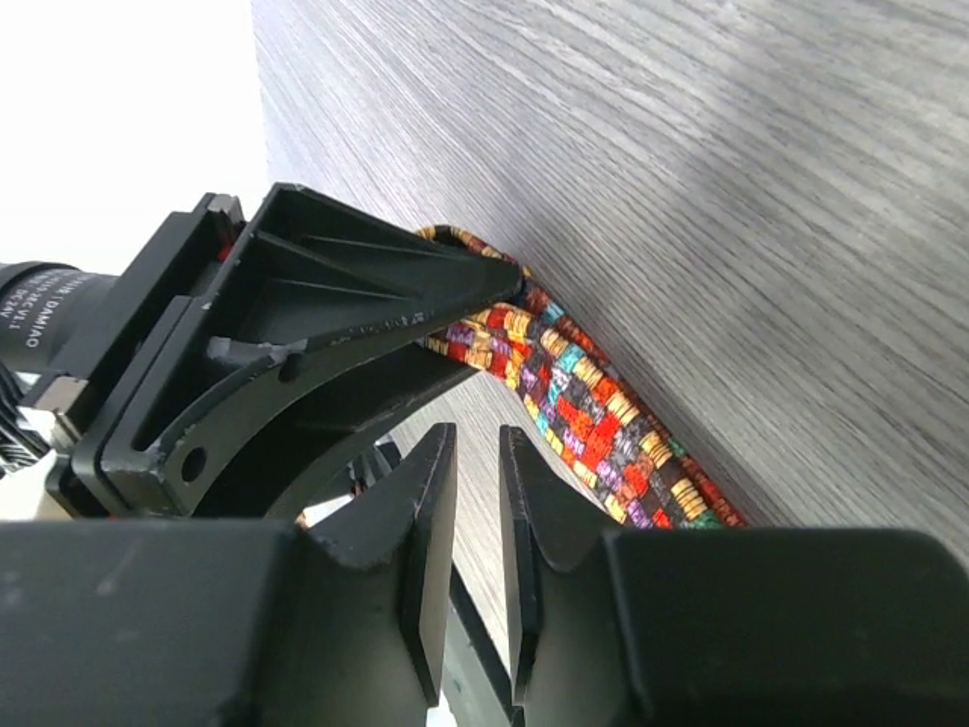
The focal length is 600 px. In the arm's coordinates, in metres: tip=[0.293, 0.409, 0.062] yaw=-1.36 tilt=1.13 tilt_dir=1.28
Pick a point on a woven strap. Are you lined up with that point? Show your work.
Woven strap: at (591, 415)
Where the gripper would land if lowered straight down: (580, 406)
Offset right in the picture ≈ 0.004 m
Offset up in the picture ≈ -0.002 m
Picture right, in the arm's axes = (cos(yaw), sin(yaw)) = (cos(-1.36), sin(-1.36)) = (0.209, -0.978)
Picture up, in the arm's axes = (-sin(yaw), cos(yaw)) = (0.978, 0.209)
Move = offset right · picture right + offset up · picture up = 0.004 · (0.209, -0.978) + (-0.002) · (0.978, 0.209) = (-0.001, -0.004) m
Goal = tip + move = (0.293, 0.409) + (-0.001, -0.004) = (0.292, 0.405) m
Distance to move = √((-0.001)² + (-0.004)²) = 0.004 m
Lined up (within 0.02 m)? 0.004 < 0.02, so yes
